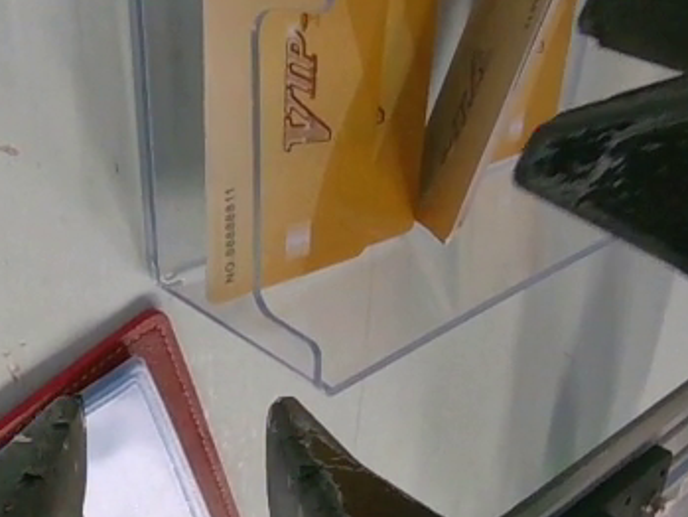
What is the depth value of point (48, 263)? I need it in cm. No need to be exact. 19 centimetres.
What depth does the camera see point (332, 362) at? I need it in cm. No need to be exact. 29 centimetres.
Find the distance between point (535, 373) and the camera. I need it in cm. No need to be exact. 41 centimetres.
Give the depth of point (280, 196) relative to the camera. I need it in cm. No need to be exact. 21 centimetres.
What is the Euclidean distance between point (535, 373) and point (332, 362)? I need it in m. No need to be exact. 0.15 metres.
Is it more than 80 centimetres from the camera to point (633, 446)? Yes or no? No.
